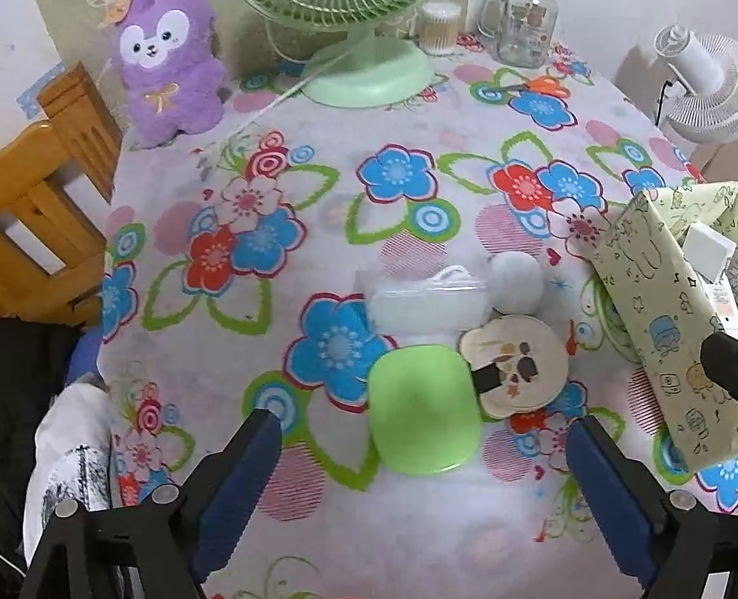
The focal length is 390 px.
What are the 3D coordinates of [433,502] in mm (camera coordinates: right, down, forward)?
(40, 135, 232)

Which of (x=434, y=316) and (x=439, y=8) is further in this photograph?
(x=439, y=8)

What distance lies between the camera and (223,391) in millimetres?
279

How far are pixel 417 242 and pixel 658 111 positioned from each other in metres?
0.719

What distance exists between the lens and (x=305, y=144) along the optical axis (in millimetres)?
396

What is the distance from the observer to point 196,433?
0.870ft

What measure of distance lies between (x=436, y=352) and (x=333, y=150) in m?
0.242

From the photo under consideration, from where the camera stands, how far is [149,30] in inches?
12.33

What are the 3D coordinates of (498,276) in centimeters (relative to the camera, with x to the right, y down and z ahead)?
(9.7, -1.7, 28.4)

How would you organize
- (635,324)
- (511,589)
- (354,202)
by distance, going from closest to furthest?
1. (511,589)
2. (635,324)
3. (354,202)

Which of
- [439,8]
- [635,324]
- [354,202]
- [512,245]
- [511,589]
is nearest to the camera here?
[511,589]

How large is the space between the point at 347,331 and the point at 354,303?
0.93 inches

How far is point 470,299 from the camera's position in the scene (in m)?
0.250

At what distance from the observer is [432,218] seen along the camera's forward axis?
0.336 m

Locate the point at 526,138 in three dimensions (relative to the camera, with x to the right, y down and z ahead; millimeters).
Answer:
(171, -182, 383)

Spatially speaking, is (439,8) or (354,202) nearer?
(354,202)

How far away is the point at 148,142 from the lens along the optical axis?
418mm

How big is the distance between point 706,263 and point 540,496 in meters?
0.248

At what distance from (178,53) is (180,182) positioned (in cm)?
15.4

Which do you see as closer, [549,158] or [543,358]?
[543,358]

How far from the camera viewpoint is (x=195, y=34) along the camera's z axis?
0.340 meters

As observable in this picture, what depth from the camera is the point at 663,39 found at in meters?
0.478
